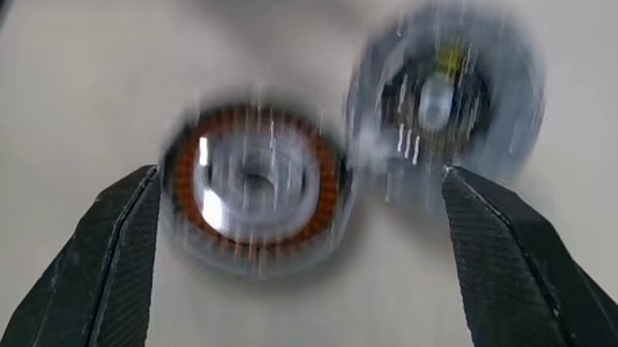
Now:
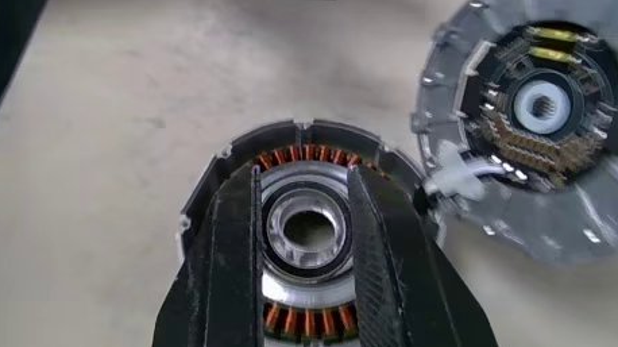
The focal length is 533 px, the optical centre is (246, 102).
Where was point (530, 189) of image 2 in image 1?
[418, 170]
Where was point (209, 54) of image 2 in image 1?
[179, 35]
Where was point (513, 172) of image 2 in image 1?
[408, 158]
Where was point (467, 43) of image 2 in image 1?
[389, 61]
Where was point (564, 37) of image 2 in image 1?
[454, 66]
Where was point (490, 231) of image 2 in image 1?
[388, 199]
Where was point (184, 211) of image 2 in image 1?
[161, 163]
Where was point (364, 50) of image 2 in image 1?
[309, 49]
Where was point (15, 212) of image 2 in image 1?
[7, 152]
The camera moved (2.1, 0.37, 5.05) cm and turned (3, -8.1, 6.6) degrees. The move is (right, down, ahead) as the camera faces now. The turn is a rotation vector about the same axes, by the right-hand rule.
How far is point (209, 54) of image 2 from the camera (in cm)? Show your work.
Same point in image 1: (179, 35)
Lens distortion: small
Without the rotation = (179, 35) rotated by (-3, 8.1, -6.6) degrees = (249, 67)
Parallax in x = 249 - 209 = 40 px
Pixels from centre = 249 - 246 = 3 px
Depth = (focal length * move right - pixels from centre * move ahead) / parallax = (533 * 2.1 - 3 * 5.05) / 40 = (1119.3 - 15.15) / 40 = 1104.15 / 40 = 27.6 cm
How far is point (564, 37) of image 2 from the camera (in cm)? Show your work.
Same point in image 1: (454, 66)
Lens distortion: small
Without the rotation = (454, 66) rotated by (-3, 8.1, -6.6) degrees = (541, 63)
Parallax in y = 63 - 37 = 26 px
Pixels from centre = 63 - 102 = -39 px
Depth = (focal length * move down - pixels from centre * move ahead) / parallax = (533 * 0.37 - (-39) * 5.05) / 26 = (197.21 - (-196.95)) / 26 = 394.16 / 26 = 15.2 cm
